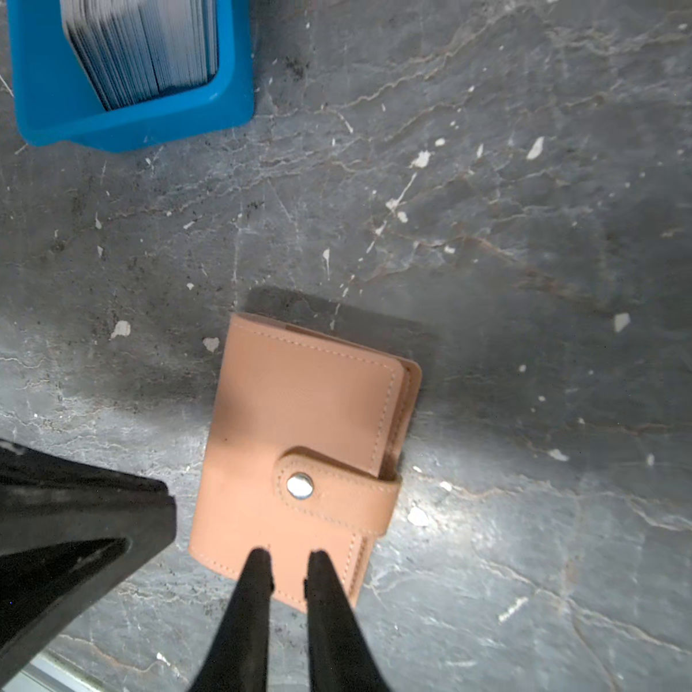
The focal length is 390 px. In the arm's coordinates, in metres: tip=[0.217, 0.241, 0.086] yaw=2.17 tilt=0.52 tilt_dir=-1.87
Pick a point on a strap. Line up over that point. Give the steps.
Strap: pixel (353, 500)
Going straight down, the gripper lands at: (334, 481)
Offset right in the picture: about 0.007 m
Offset up in the picture: about -0.006 m
Picture right, in the arm's axes = (cos(yaw), sin(yaw)) = (cos(2.17), sin(2.17)) = (-0.564, 0.826)
Picture up, in the arm's axes = (-sin(yaw), cos(yaw)) = (-0.826, -0.564)
Move = offset right * picture right + offset up * picture up = 0.007 * (-0.564, 0.826) + (-0.006) * (-0.826, -0.564) = (0.001, 0.009) m
New position = tip + move = (0.217, 0.241) + (0.001, 0.009) = (0.218, 0.250) m
Length of the move = sqrt(0.001^2 + 0.009^2) = 0.009 m
Lined up before the move (within 0.02 m)? 0.009 < 0.02, so yes
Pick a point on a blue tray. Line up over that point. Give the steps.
Blue tray: pixel (61, 111)
Going straight down, the gripper lands at: (334, 481)
Offset right in the picture: about -0.115 m
Offset up in the picture: about 0.139 m
Picture right, in the arm's axes = (cos(yaw), sin(yaw)) = (cos(2.17), sin(2.17)) = (-0.564, 0.826)
Picture up, in the arm's axes = (-sin(yaw), cos(yaw)) = (-0.826, -0.564)
Move = offset right * picture right + offset up * picture up = -0.115 * (-0.564, 0.826) + 0.139 * (-0.826, -0.564) = (-0.050, -0.173) m
New position = tip + move = (0.217, 0.241) + (-0.050, -0.173) = (0.167, 0.068) m
Length of the move = sqrt((-0.050)^2 + (-0.173)^2) = 0.180 m
Lined up before the move (within 0.02 m)? 0.180 >= 0.02, so no
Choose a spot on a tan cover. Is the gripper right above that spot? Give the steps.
Tan cover: pixel (315, 397)
Going straight down, the gripper lands at: (334, 481)
Offset right in the picture: about -0.008 m
Offset up in the picture: about 0.029 m
Picture right, in the arm's axes = (cos(yaw), sin(yaw)) = (cos(2.17), sin(2.17)) = (-0.564, 0.826)
Picture up, in the arm's axes = (-sin(yaw), cos(yaw)) = (-0.826, -0.564)
Move = offset right * picture right + offset up * picture up = -0.008 * (-0.564, 0.826) + 0.029 * (-0.826, -0.564) = (-0.019, -0.023) m
New position = tip + move = (0.217, 0.241) + (-0.019, -0.023) = (0.198, 0.218) m
Length of the move = sqrt((-0.019)^2 + (-0.023)^2) = 0.030 m
Lined up (within 0.02 m)? 0.030 >= 0.02, so no
